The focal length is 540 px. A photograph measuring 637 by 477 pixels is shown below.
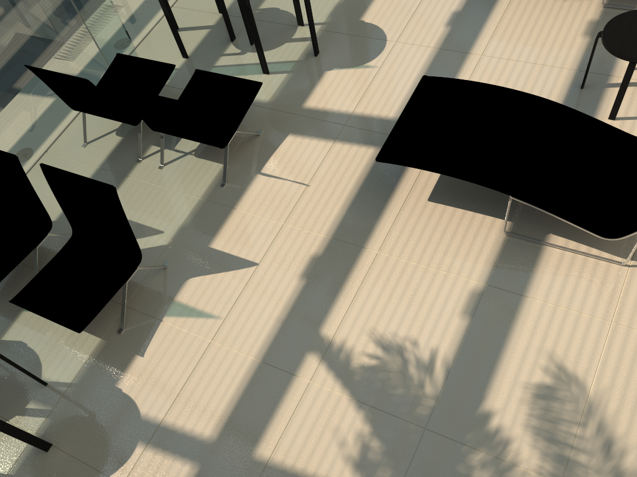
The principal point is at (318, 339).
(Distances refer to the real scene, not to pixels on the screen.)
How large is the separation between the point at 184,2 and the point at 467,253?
454cm

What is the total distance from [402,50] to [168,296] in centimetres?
316

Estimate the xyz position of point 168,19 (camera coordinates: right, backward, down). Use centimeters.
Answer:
(-143, -518, -306)

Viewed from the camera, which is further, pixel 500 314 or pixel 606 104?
pixel 606 104

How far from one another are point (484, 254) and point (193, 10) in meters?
4.40

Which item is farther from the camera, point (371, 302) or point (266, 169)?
point (266, 169)

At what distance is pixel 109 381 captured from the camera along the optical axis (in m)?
3.93

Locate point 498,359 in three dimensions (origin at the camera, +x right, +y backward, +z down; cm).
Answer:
(117, -351, 13)

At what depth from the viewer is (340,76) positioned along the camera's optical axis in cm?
502

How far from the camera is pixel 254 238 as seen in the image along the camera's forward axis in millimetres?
4307

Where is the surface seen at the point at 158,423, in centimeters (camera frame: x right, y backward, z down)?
(-110, -371, 58)

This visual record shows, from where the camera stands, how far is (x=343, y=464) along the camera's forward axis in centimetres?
337

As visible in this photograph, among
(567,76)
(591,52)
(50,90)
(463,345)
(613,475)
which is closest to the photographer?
(613,475)

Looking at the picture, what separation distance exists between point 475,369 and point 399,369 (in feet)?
1.59

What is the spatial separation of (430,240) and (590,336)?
1284 mm

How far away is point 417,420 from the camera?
3.42 metres

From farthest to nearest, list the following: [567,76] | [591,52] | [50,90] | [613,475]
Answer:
[50,90] > [567,76] > [591,52] > [613,475]

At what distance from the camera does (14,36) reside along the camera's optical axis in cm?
461

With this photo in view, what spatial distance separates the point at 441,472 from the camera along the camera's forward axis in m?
3.25

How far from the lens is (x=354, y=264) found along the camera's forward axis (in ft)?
13.2

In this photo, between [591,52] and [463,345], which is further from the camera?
[591,52]

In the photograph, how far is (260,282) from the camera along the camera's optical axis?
410cm

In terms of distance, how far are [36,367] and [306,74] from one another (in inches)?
139
